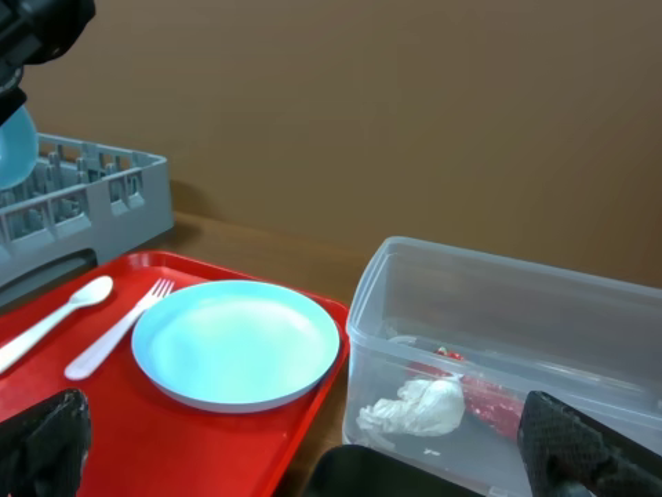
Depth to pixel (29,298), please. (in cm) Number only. 43.5
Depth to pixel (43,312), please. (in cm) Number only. 41.3
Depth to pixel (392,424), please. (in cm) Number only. 29.7
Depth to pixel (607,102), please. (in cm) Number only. 49.4
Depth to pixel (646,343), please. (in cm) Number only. 40.0
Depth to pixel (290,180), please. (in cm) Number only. 63.9
